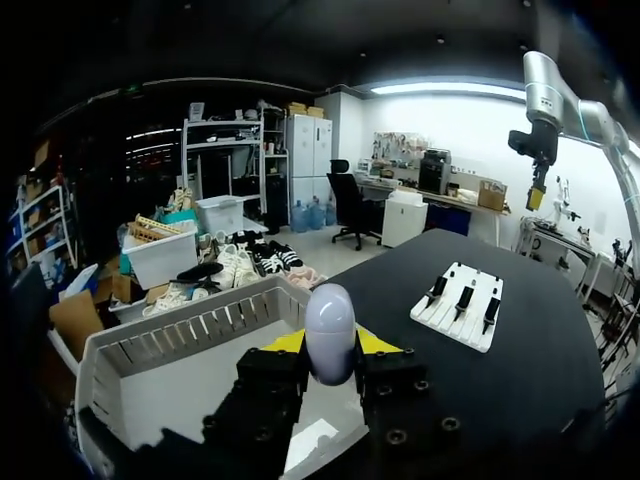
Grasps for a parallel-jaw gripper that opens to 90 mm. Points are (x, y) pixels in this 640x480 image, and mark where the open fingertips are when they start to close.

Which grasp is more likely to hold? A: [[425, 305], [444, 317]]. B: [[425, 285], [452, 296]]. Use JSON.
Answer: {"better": "B", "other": "finger_hits_object"}

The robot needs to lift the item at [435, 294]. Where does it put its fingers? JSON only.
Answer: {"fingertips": [[425, 291], [443, 300]]}

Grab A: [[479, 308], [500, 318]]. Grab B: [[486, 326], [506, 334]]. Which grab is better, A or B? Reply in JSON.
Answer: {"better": "A", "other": "finger_hits_object"}

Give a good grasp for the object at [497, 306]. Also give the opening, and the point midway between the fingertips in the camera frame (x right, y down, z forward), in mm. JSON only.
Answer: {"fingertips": [[478, 315], [497, 323]], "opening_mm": 42, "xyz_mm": [275, 122, 292]}

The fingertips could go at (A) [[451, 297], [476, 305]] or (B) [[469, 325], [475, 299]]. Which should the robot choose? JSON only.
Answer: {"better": "A", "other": "slips"}

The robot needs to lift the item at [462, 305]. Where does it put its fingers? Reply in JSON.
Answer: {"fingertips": [[452, 302], [471, 311]]}

